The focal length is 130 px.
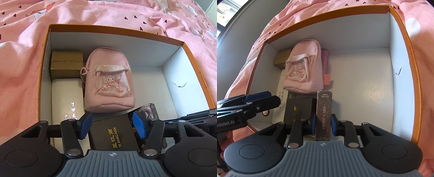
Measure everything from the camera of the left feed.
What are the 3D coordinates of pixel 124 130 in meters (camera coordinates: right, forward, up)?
(0.027, 0.217, -0.073)

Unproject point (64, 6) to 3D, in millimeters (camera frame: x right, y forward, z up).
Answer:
(-131, 307, 236)

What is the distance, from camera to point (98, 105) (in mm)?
199

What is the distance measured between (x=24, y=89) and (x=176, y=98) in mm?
349

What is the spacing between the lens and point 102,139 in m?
0.202

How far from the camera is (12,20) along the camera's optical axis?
25.6 cm

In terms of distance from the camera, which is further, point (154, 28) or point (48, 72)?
point (154, 28)

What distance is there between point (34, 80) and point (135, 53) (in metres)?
0.221

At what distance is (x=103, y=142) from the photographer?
19.9cm

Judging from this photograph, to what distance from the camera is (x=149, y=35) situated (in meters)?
0.235

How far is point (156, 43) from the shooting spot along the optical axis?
0.848ft

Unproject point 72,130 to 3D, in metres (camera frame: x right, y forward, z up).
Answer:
(-0.025, 0.086, -0.029)

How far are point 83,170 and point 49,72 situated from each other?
0.187 m

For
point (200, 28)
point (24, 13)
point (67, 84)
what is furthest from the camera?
point (200, 28)

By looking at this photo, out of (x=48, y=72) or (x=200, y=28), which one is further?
(x=200, y=28)

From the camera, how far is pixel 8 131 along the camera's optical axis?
14.2 centimetres

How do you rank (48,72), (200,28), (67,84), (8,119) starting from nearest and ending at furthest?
(8,119) < (48,72) < (67,84) < (200,28)

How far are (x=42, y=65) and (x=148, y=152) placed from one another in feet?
0.476

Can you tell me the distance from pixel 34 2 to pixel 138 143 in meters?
0.513

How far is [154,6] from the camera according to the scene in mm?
489

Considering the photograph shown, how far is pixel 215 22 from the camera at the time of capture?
58.92 inches

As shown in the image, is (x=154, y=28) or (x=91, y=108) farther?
(x=154, y=28)

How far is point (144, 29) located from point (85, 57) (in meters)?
0.201
